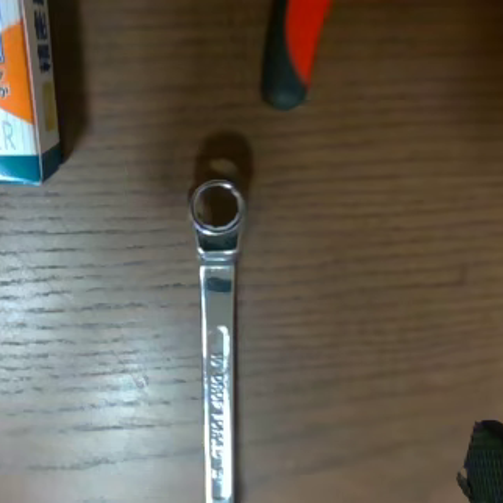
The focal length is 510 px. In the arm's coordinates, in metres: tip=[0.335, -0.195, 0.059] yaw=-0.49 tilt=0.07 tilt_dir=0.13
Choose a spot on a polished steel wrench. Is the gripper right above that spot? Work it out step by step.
Polished steel wrench: pixel (217, 236)
Where the gripper would land: (207, 307)
Error right in the image ≈ 0.003 m
Error up in the image ≈ 0.026 m
Image right, in the arm's axes = (cos(yaw), sin(yaw)) = (cos(-0.49), sin(-0.49)) = (0.882, -0.471)
Image up, in the arm's axes = (-sin(yaw), cos(yaw)) = (0.471, 0.882)
Move = error right × image right + error up × image up = 0.003 × (0.882, -0.471) + 0.026 × (0.471, 0.882) = (0.015, 0.022) m
Target = tip + move = (0.335, -0.195) + (0.015, 0.022) = (0.350, -0.173) m
Length of the move = √(0.015² + 0.022²) = 0.027 m
Lined up (within 0.02 m)? 0.027 ≥ 0.02, so no
